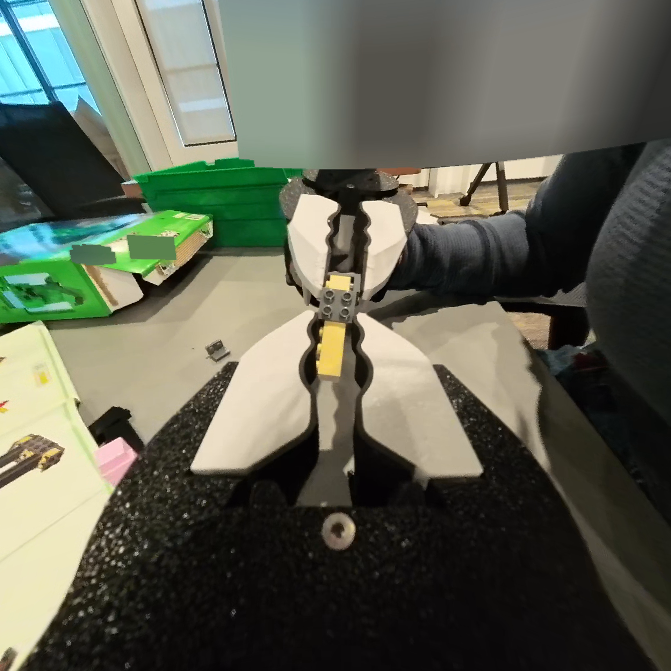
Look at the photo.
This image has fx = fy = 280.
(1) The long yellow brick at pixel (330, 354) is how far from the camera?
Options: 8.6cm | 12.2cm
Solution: 12.2cm
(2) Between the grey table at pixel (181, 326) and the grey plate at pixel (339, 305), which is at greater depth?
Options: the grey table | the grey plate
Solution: the grey table
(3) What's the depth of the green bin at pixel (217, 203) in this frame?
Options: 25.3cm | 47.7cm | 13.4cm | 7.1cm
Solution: 47.7cm
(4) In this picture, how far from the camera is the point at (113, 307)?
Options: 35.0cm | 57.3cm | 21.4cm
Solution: 35.0cm
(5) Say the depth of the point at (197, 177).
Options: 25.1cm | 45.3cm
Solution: 45.3cm
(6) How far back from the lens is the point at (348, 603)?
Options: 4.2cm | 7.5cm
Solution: 4.2cm
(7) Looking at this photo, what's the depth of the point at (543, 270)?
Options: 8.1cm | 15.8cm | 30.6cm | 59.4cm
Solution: 30.6cm
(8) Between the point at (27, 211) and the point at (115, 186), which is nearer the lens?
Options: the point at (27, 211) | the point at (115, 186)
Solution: the point at (115, 186)
